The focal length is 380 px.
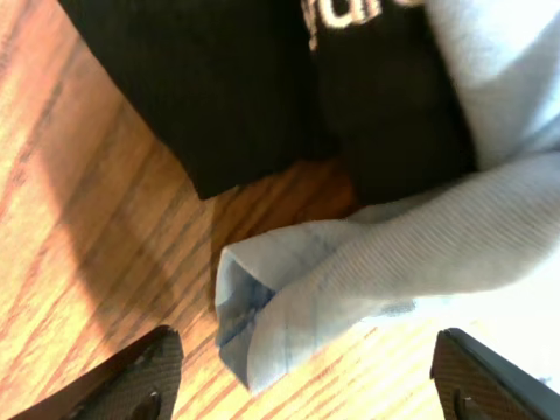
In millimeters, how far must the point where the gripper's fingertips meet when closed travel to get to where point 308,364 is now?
25

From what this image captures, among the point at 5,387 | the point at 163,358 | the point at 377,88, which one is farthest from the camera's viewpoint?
the point at 5,387

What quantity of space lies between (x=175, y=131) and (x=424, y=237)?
0.054 metres

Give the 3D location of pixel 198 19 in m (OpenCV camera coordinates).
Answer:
(-0.015, -0.036, 0.072)

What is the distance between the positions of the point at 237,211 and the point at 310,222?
0.018 meters

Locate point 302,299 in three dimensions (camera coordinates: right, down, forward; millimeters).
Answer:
(5, 19, 80)

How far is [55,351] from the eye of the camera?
109mm

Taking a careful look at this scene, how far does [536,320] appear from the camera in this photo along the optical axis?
0.113 m

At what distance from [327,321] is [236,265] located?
0.028m

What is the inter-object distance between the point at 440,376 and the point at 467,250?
0.046 m

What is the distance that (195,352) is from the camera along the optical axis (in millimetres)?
112

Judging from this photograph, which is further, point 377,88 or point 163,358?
point 163,358

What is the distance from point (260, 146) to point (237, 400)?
0.084 m

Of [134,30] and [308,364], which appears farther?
[308,364]

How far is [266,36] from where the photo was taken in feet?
0.244

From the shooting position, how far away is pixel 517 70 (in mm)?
55

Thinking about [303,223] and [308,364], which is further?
[308,364]

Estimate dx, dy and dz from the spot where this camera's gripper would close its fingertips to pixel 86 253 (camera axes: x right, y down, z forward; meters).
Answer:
(-0.054, -0.024, 0.001)

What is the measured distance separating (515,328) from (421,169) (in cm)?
8.0

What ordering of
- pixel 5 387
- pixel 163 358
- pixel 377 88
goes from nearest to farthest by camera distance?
pixel 377 88 < pixel 163 358 < pixel 5 387

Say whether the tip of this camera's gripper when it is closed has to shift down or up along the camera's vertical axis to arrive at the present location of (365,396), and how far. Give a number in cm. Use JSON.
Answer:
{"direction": "down", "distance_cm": 2.8}

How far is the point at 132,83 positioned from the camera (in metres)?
0.076

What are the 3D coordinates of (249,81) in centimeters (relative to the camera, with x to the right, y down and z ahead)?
(-0.6, -2.6, 7.8)

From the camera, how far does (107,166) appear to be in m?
0.086

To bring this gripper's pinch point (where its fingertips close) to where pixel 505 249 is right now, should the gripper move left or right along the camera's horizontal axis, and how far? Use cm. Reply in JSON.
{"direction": "right", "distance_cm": 2.9}

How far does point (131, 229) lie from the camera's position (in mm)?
93

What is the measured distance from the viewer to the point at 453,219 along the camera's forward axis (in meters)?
0.062
